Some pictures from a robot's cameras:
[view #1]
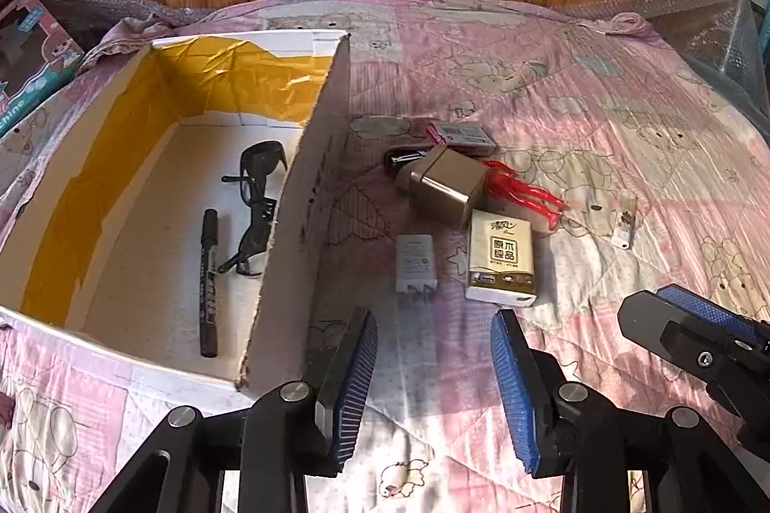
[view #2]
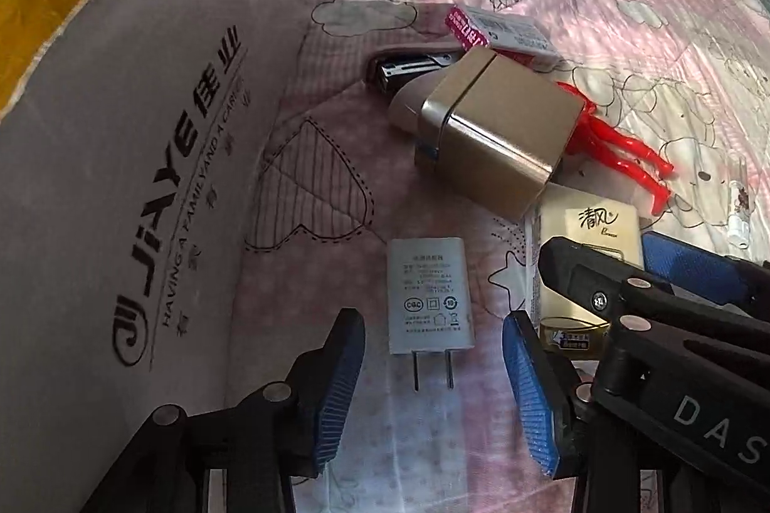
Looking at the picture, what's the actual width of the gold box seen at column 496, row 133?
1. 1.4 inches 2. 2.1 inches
2
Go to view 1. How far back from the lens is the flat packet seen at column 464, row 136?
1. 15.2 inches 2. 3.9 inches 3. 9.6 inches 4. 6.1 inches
1
